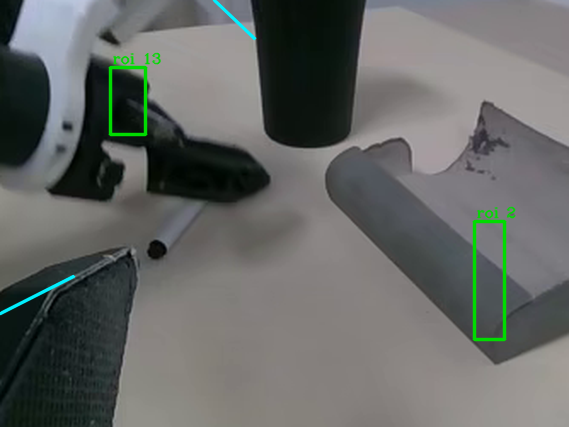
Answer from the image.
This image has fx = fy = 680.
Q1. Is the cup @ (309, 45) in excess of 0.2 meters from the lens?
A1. Yes

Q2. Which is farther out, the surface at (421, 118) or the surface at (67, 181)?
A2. The surface at (421, 118)

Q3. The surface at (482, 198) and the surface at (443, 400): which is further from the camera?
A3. The surface at (482, 198)

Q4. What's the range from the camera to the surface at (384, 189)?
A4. Roughly 0.336 meters

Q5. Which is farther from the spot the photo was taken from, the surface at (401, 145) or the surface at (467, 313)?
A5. The surface at (401, 145)

